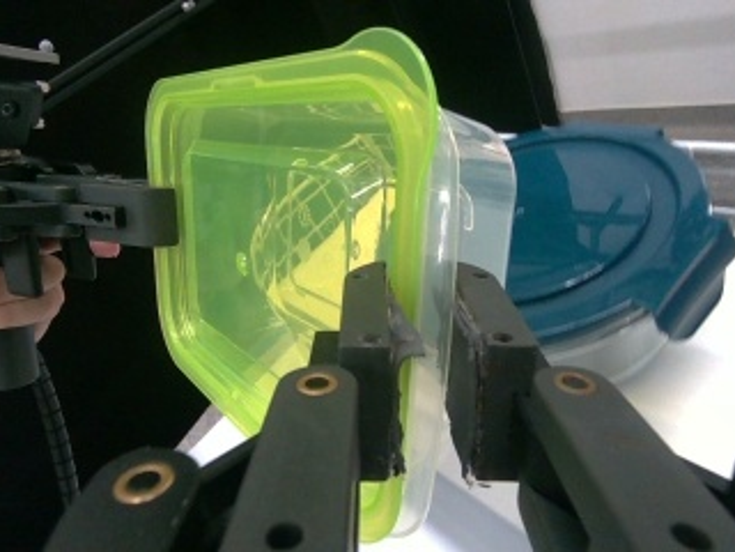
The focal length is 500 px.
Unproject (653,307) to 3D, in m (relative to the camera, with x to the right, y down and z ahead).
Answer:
(0.097, 0.011, 0.168)

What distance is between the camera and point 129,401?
123.7 centimetres

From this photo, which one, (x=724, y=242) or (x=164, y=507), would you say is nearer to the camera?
(x=164, y=507)

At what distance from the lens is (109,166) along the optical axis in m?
1.10

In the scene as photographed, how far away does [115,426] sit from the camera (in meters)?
1.23

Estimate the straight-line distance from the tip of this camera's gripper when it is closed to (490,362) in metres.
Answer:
0.04

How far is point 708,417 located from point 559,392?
17.8 centimetres

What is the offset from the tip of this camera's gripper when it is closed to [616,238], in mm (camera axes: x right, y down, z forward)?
(89, -22, 85)

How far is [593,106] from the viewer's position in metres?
1.97

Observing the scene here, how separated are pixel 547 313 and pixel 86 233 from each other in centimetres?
20.7

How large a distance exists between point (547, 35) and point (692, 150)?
6.186 feet

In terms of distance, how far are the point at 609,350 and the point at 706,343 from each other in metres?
0.05

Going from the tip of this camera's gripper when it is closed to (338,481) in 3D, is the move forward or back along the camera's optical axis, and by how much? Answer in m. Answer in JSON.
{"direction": "back", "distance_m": 0.062}

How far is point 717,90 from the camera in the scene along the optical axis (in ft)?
5.37

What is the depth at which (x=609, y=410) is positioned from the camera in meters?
0.06

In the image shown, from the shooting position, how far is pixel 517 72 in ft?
4.37

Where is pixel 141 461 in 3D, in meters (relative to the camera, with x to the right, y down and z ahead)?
(-0.025, 0.021, 0.056)

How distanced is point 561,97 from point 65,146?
1.79m

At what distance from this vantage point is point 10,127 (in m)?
0.24

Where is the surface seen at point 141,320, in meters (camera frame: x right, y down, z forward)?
(-0.544, 0.108, 1.207)

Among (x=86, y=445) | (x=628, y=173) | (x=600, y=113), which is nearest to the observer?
(x=628, y=173)

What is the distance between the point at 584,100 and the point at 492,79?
0.80m

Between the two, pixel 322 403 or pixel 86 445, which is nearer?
pixel 322 403

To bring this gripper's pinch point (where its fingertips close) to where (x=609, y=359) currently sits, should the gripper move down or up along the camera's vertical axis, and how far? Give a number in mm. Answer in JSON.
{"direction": "down", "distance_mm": 30}

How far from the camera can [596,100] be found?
6.373 ft

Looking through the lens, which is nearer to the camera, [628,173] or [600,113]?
[628,173]

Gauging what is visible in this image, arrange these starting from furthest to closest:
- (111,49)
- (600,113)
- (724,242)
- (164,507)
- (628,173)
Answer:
(600,113), (111,49), (628,173), (724,242), (164,507)
